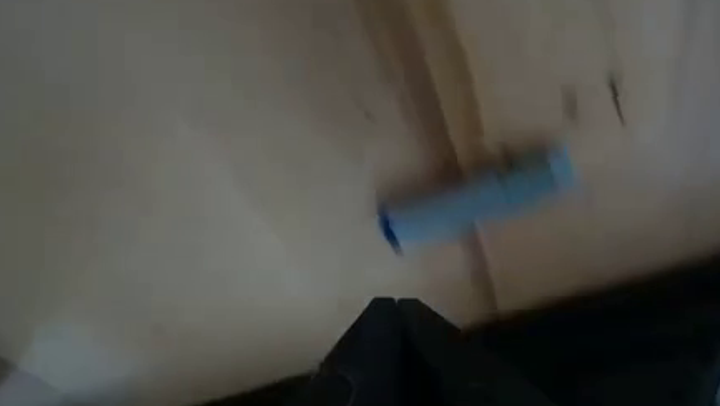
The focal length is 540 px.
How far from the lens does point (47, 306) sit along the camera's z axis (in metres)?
0.134

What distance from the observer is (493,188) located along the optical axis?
125mm

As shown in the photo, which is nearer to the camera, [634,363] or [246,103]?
[246,103]

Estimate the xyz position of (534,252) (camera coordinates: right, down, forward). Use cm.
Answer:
(4.6, 1.3, 14.4)

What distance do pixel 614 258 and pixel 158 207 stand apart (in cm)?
11.9

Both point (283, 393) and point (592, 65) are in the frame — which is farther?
point (283, 393)

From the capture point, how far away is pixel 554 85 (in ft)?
0.354

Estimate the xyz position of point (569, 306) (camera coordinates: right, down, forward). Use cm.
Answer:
(6.2, 3.1, 16.1)

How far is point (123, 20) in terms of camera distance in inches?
3.46

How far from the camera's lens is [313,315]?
0.495ft

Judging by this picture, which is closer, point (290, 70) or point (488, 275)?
point (290, 70)

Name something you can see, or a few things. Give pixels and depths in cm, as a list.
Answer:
- pale blue battery (471, 205): 12.8 cm

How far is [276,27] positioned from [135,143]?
3.7 centimetres

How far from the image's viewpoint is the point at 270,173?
114 millimetres

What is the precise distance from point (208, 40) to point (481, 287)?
0.322ft

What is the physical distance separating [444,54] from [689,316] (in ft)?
0.350

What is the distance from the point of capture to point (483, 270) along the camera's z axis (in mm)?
146

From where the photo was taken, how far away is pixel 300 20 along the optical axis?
0.092 metres
